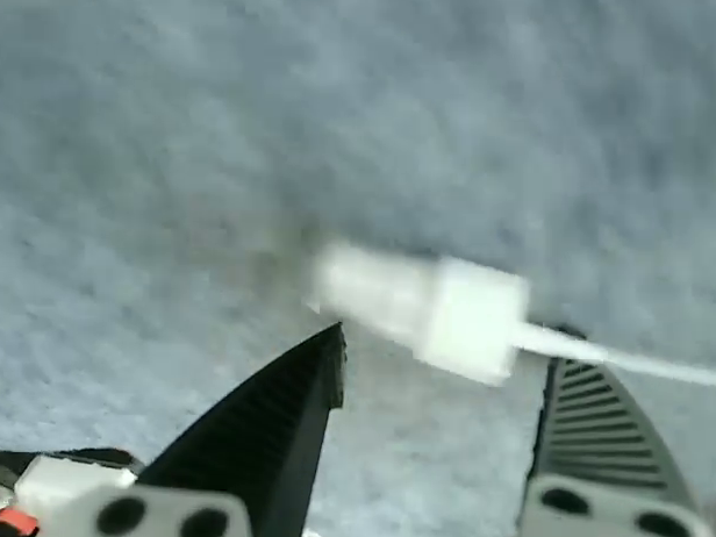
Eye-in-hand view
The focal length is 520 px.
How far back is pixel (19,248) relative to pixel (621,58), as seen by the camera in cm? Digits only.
6.6
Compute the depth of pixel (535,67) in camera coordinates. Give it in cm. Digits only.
8.1
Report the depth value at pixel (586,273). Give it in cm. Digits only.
10.4
